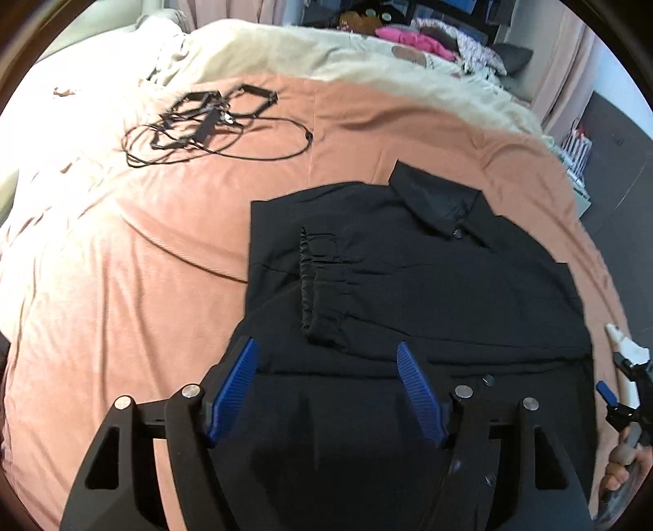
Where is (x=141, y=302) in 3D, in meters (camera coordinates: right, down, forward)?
(-0.186, 0.027, 0.202)

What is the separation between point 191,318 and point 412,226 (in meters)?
0.264

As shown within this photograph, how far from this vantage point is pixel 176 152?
1.127 feet

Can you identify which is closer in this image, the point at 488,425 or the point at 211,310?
the point at 488,425

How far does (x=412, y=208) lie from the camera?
11.62 inches

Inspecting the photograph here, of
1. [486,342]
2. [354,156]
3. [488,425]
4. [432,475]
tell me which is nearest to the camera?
[488,425]

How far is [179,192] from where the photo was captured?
0.969ft

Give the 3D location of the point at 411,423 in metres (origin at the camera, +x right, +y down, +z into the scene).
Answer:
(0.070, 0.120, 0.168)

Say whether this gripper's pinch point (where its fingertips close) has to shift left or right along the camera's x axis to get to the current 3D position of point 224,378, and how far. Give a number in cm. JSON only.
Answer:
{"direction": "left", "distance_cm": 3.4}

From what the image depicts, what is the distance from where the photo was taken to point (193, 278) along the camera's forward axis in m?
0.227

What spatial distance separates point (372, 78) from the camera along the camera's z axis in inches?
21.33

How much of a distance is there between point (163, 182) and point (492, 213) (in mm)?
523

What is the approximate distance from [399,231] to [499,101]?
2.820ft

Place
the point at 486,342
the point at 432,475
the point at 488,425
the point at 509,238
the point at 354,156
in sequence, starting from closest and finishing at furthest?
the point at 488,425 → the point at 432,475 → the point at 486,342 → the point at 509,238 → the point at 354,156

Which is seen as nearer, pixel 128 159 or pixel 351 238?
pixel 351 238

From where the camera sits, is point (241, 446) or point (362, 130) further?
point (362, 130)

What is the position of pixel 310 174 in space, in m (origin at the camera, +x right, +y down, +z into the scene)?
(-0.021, -0.147, 0.344)

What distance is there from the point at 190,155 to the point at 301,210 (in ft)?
0.823

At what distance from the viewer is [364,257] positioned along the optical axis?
23.6cm

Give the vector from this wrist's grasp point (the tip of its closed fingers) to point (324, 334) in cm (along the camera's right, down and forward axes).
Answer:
(0.0, 0.9, 5.3)

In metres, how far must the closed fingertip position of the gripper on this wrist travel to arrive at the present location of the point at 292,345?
0.058

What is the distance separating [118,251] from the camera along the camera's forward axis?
0.746 feet

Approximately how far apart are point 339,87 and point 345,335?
0.518 metres

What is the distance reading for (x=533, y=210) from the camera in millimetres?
407

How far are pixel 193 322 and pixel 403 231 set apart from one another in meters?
0.240

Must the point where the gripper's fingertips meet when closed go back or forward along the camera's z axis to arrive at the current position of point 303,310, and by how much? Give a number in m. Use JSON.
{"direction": "forward", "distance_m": 0.063}

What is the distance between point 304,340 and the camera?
184mm
